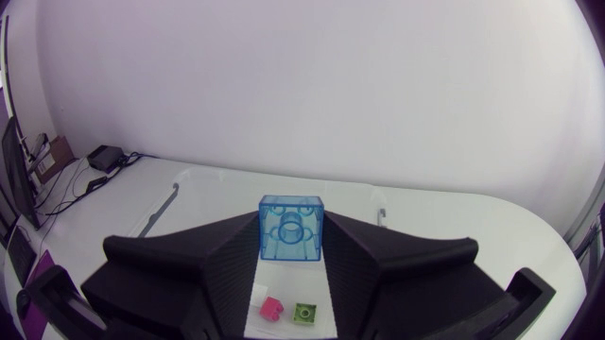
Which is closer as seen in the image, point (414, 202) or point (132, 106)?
point (414, 202)

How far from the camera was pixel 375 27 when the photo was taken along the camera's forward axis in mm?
305

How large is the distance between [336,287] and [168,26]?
58.7cm

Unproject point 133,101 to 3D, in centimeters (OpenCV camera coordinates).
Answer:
(-54.5, -19.6, 56.5)

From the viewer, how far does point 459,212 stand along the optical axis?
384 mm

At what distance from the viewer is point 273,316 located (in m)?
0.24

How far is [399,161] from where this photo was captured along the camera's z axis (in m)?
0.45

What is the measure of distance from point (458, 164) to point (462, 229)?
0.505ft

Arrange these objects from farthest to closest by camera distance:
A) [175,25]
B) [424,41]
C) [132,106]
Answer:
1. [132,106]
2. [175,25]
3. [424,41]

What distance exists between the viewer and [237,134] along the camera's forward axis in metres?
0.53

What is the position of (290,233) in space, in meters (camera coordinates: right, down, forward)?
(-0.002, 0.035, 0.097)

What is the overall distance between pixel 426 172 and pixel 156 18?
0.78 metres

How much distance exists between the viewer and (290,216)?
0.319ft

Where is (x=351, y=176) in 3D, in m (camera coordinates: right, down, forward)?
(0.140, 0.042, 0.514)

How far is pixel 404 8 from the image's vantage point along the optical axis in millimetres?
267

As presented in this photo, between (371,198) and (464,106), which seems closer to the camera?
(464,106)

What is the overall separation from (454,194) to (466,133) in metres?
0.17

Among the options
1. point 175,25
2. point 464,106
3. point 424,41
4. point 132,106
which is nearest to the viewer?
point 424,41

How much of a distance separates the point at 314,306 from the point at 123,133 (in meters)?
0.91

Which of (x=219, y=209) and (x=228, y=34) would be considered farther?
(x=219, y=209)

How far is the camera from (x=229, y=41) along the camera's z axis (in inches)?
15.25

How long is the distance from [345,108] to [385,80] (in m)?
0.10

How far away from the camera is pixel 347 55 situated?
1.154 feet
